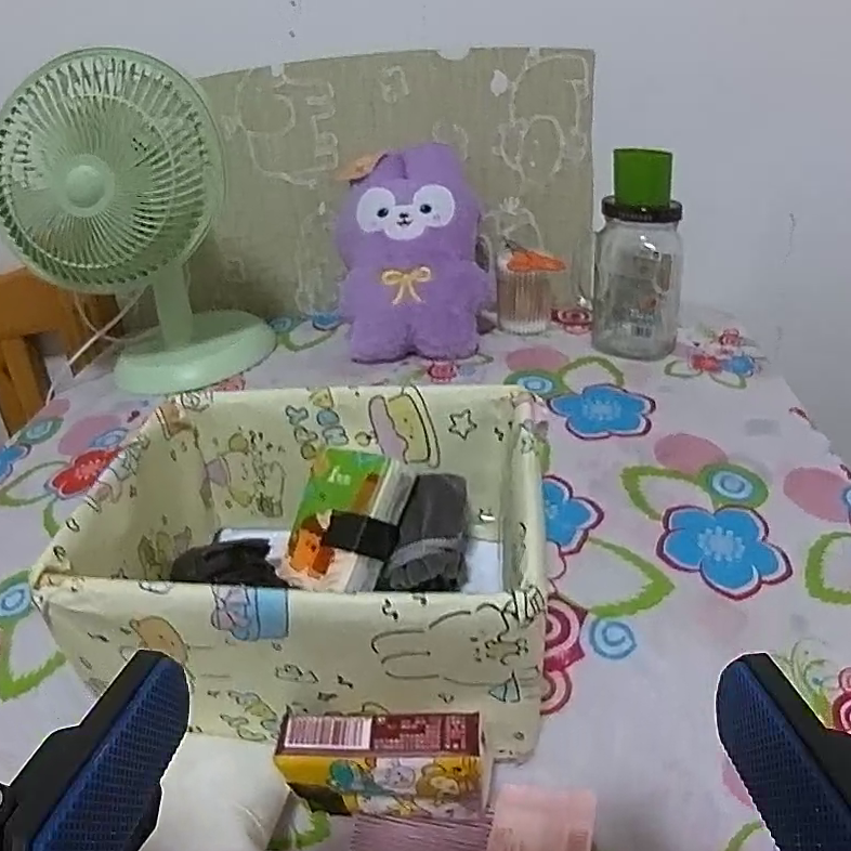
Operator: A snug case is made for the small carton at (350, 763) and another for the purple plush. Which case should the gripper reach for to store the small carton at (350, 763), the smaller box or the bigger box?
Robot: The smaller box.
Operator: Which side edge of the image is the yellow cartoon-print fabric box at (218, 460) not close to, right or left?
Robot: Right.
